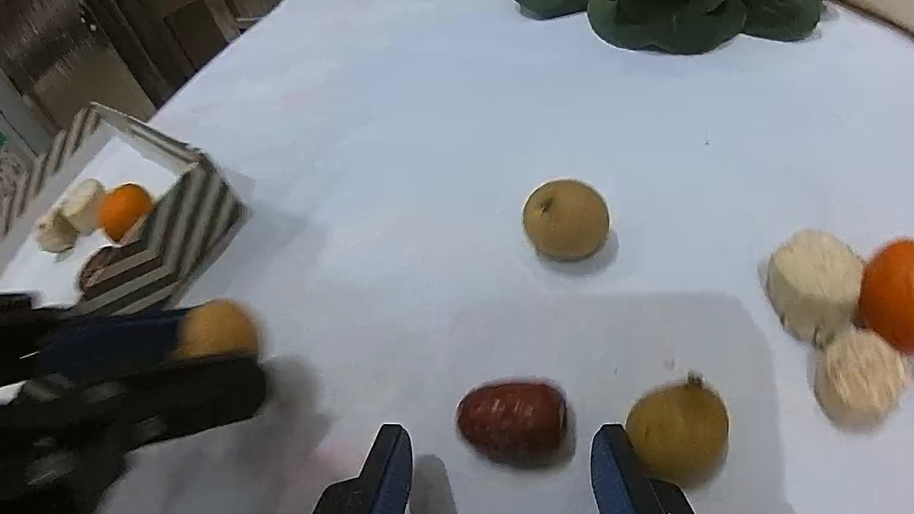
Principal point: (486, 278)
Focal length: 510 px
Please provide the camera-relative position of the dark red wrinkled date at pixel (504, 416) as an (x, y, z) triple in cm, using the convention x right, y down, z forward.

(0.3, 2.5, 11.9)

